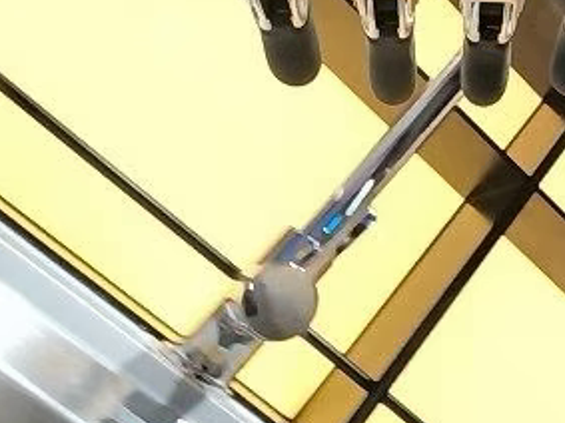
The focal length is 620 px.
The camera is separated from the surface at (256,2) by 15.0 centimetres.
As the crow flies, the surface at (486,84) to the surface at (504,14) is 3.7 centimetres.
The surface at (256,2) lies at a distance from the surface at (300,0) of about 1.1 centimetres.
The photo places the surface at (486,84) at a depth of 20.0 centimetres.
The estimated depth of the surface at (300,0) from the camera is 15.5 centimetres.
Measured from the camera, the surface at (504,14) is 16.6 centimetres away.
